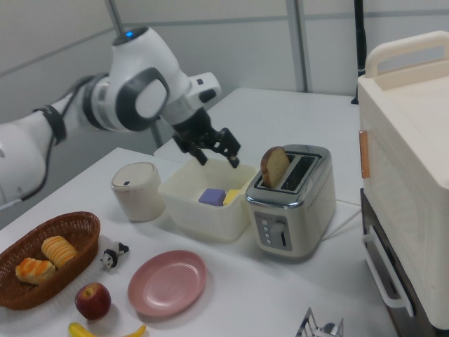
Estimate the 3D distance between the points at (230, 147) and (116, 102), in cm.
26.2
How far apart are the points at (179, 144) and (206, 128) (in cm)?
11.0
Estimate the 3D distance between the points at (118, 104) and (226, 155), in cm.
27.8
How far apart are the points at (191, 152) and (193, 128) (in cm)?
11.7
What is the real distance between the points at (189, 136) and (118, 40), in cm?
22.5
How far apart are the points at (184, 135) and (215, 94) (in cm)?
10.5
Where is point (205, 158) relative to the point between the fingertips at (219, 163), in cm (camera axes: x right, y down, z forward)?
-3.4, -1.2, 2.5
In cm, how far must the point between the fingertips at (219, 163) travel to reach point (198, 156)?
5.1
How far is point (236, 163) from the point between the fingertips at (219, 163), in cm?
5.8
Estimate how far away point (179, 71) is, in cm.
77.5
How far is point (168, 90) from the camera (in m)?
0.736
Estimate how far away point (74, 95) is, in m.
0.743
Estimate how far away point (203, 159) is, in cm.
96.8
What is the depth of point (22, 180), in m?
0.549
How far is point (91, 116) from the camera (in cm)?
73.2
